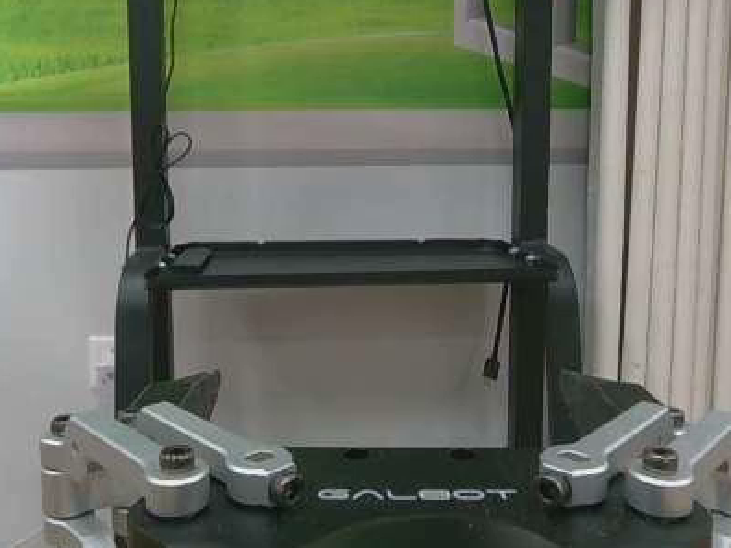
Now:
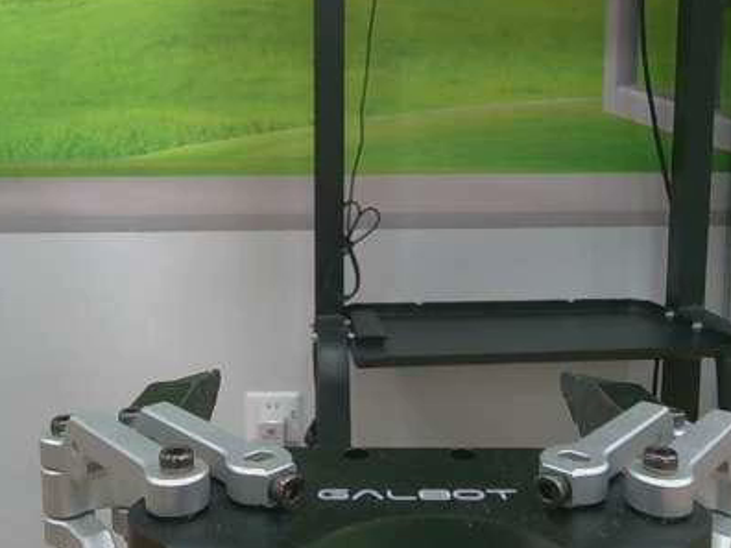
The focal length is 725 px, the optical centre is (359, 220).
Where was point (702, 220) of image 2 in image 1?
[542, 154]
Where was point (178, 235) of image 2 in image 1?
[14, 172]
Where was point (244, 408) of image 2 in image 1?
[87, 351]
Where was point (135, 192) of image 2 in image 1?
out of view
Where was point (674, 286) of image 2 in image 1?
[519, 223]
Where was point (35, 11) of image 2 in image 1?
out of view
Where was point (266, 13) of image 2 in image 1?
out of view
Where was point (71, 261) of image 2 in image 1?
out of view
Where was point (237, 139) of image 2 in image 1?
[72, 73]
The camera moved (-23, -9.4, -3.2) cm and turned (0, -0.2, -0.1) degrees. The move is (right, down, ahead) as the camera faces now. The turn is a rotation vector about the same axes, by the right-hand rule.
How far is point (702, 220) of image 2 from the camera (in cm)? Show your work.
Match in image 1: (542, 154)
Lens distortion: small
Without the rotation = (542, 154) rotated by (0, 0.2, 0.1) degrees = (545, 154)
Parallax in x = 545 - 702 = -157 px
Pixels from centre = 545 - 359 = 186 px
Depth = (focal length × move right - pixels from centre × move ahead) / parallax = (725 × (-23) - 186 × (-3.2)) / (-157) = (-16675 - (-595.2)) / (-157) = -16079.8 / (-157) = 102.4 cm
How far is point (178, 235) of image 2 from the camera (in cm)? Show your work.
Match in image 1: (14, 172)
Lens distortion: small
Without the rotation = (14, 172) rotated by (0, 0.2, 0.1) degrees = (17, 171)
Parallax in x = 17 - 178 = -161 px
Pixels from centre = 17 - 359 = -342 px
Depth = (focal length × move right - pixels from centre × move ahead) / parallax = (725 × (-23) - (-342) × (-3.2)) / (-161) = (-16675 - 1094.4) / (-161) = -17769.4 / (-161) = 110.4 cm
